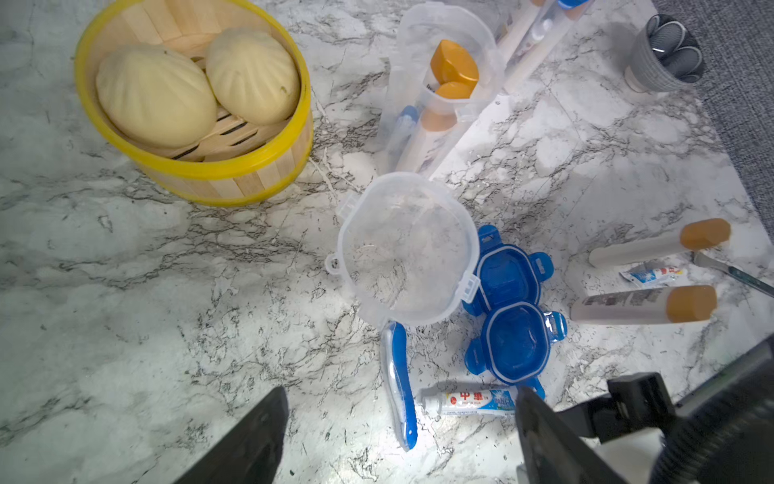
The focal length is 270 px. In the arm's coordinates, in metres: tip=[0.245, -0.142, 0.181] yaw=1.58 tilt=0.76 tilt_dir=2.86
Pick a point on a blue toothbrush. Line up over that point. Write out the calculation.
Blue toothbrush: at (400, 385)
Spot straight below the gripper: (347, 350)
Error right in the image ≈ 0.046 m
Error up in the image ≈ -0.026 m
Image right, in the arm's axes = (cos(yaw), sin(yaw)) = (cos(1.58), sin(1.58)) = (-0.009, 1.000)
Image up, in the arm's axes = (-sin(yaw), cos(yaw)) = (-1.000, -0.009)
Move = error right × image right + error up × image up = 0.046 × (-0.009, 1.000) + (-0.026) × (-1.000, -0.009) = (0.026, 0.046) m
Target = tip + move = (0.245, -0.142) + (0.026, 0.046) = (0.271, -0.096) m
Distance to move = √(0.026² + 0.046²) = 0.053 m
Lined up to begin with (within 0.02 m)? 0.053 ≥ 0.02, so no
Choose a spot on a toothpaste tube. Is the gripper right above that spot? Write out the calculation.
Toothpaste tube: at (469, 400)
Spot straight below the gripper: (347, 350)
Error right in the image ≈ 0.122 m
Error up in the image ≈ -0.046 m
Image right, in the arm's axes = (cos(yaw), sin(yaw)) = (cos(1.58), sin(1.58)) = (-0.009, 1.000)
Image up, in the arm's axes = (-sin(yaw), cos(yaw)) = (-1.000, -0.009)
Move = error right × image right + error up × image up = 0.122 × (-0.009, 1.000) + (-0.046) × (-1.000, -0.009) = (0.045, 0.122) m
Target = tip + move = (0.245, -0.142) + (0.045, 0.122) = (0.290, -0.020) m
Distance to move = √(0.045² + 0.122²) = 0.130 m
Lined up (within 0.02 m)? 0.130 ≥ 0.02, so no
